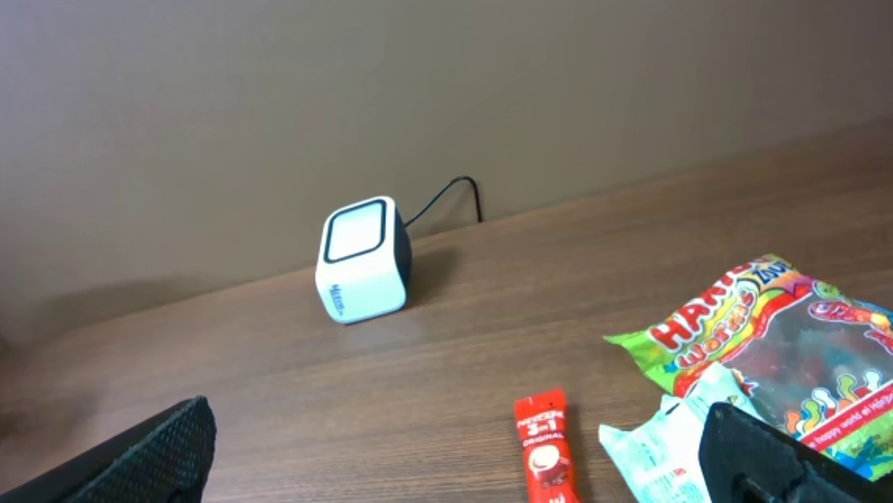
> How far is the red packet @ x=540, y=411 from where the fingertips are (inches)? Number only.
9.6
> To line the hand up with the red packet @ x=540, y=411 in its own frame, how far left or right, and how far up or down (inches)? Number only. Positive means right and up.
(2.0, -6.3)
